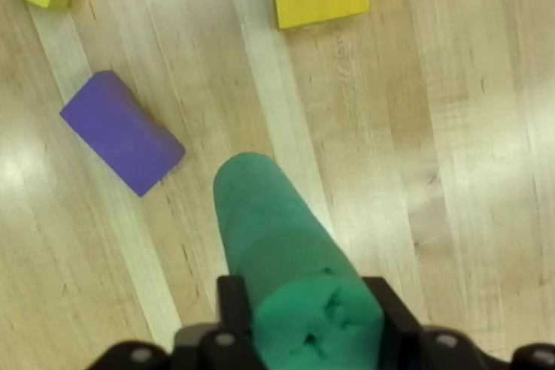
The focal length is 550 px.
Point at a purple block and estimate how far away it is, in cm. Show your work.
Location: (132, 143)
Opposite edges: (81, 88), (165, 175)
Size in pixels = √((165 - 81)² + (175 - 88)²) = 121 px
True size ≈ 7.5 cm
Depth = focal length × true size / size in pixels = 550 × 7.5 / 121 = 34.1 cm
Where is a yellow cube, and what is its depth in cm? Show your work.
Location: (310, 11)
Opposite edges: (276, 6), (368, 6)
Size in pixels = 368 - 276 = 92 px
True size ≈ 5.1 cm
Depth = focal length × true size / size in pixels = 550 × 5.1 / 92 = 30.5 cm
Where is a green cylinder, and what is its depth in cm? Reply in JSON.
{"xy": [316, 312], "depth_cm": 14.1}
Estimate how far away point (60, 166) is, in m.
0.408
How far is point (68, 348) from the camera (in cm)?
46.4
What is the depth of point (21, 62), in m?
0.383
